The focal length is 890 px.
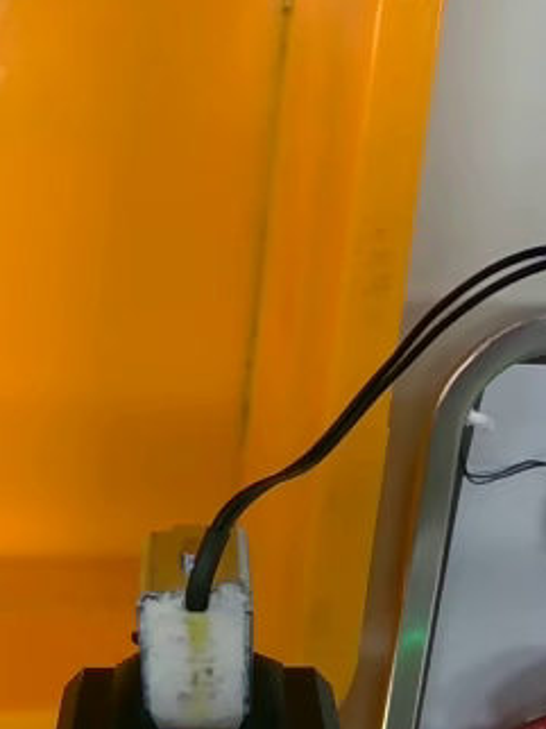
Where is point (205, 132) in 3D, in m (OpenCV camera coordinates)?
(-0.020, -0.067, 0.252)

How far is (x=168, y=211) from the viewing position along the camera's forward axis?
257 mm

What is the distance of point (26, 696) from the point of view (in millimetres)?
231

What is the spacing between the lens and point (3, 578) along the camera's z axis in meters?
0.276

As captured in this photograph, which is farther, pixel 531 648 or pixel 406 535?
pixel 531 648

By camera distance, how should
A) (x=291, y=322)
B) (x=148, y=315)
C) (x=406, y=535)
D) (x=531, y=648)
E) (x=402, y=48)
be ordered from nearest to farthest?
(x=402, y=48), (x=291, y=322), (x=148, y=315), (x=406, y=535), (x=531, y=648)

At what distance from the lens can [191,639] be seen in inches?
3.87

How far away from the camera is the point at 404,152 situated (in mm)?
199

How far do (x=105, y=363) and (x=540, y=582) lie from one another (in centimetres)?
17.3

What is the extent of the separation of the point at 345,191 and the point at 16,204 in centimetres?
10.1

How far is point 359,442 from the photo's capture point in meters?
0.219

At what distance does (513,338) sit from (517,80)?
7.9cm

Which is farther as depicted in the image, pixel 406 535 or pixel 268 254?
pixel 406 535

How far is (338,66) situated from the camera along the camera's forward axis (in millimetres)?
211

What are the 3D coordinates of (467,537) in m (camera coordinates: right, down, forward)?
(0.066, 0.058, 0.314)

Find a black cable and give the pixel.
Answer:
(350, 408)

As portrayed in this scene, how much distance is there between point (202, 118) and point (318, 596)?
134 mm

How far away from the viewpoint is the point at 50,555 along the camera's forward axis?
0.933 ft
